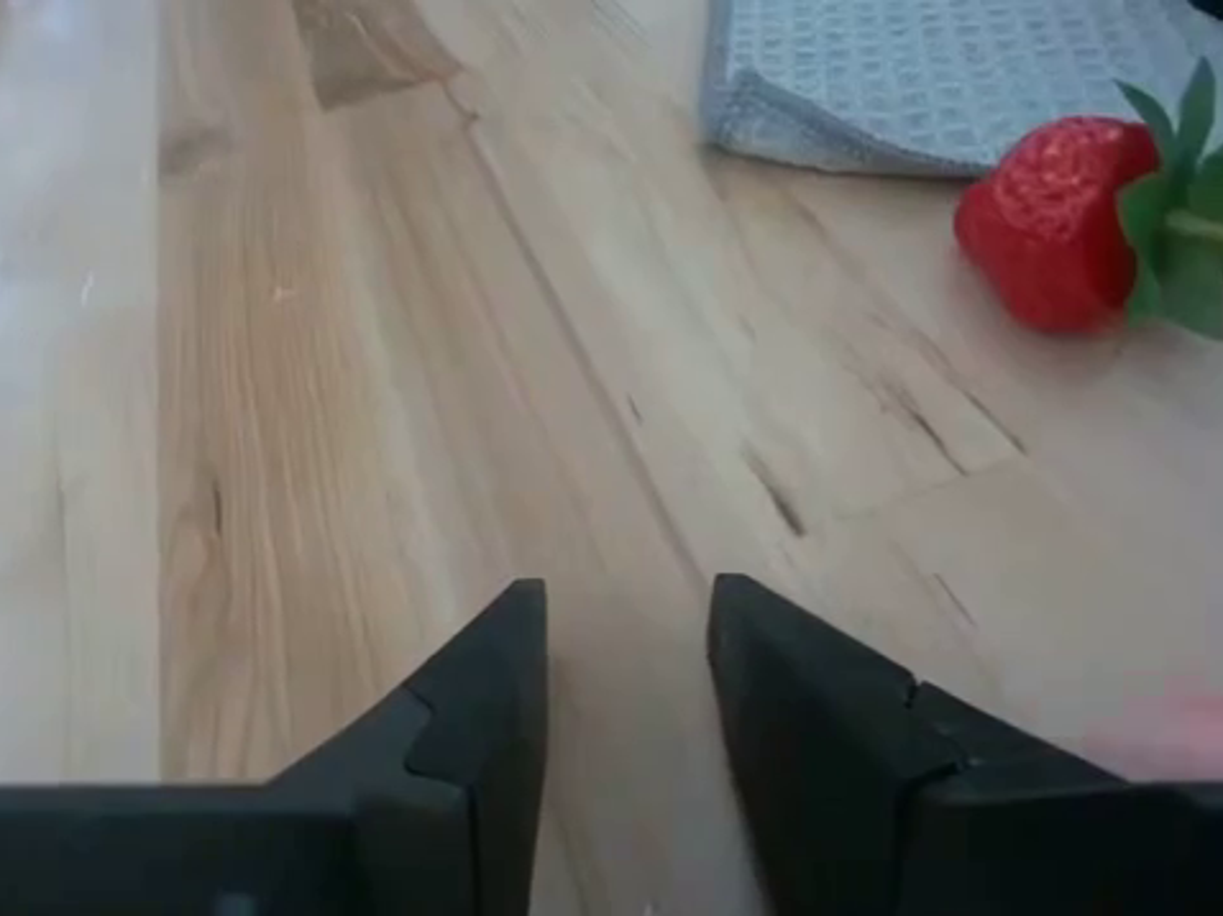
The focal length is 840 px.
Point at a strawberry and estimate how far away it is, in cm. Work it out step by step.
Position in the image: (1063, 221)
Edge pixels: (1101, 119), (1214, 337)
Size in pixels = √((1214 - 1101)² + (337 - 119)²) = 246 px
True size ≈ 3.6 cm
Depth = focal length × true size / size in pixels = 840 × 3.6 / 246 = 12.3 cm
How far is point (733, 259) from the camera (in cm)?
15.8
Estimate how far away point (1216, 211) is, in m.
0.117
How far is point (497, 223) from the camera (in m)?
0.175
